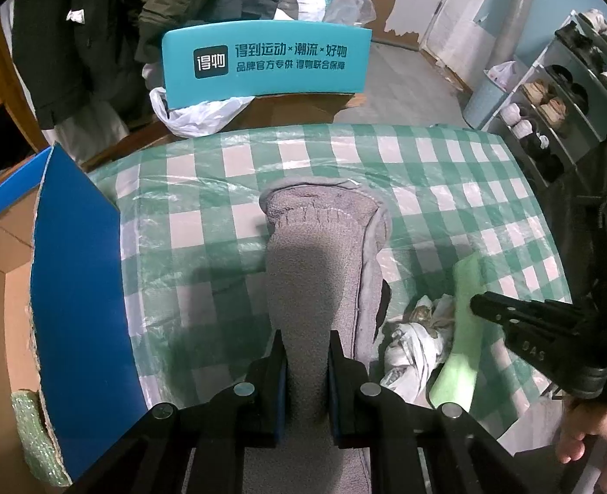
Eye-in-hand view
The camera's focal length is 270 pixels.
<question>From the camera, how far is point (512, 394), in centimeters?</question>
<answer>20.1 centimeters</answer>
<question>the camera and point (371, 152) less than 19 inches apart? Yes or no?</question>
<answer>Yes</answer>
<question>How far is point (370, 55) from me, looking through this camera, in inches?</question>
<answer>44.9 inches</answer>
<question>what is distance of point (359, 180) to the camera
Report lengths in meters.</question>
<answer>0.285 meters</answer>
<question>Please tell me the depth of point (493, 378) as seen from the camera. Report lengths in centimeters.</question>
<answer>21.4 centimeters</answer>
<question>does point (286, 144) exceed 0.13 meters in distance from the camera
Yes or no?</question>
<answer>Yes</answer>
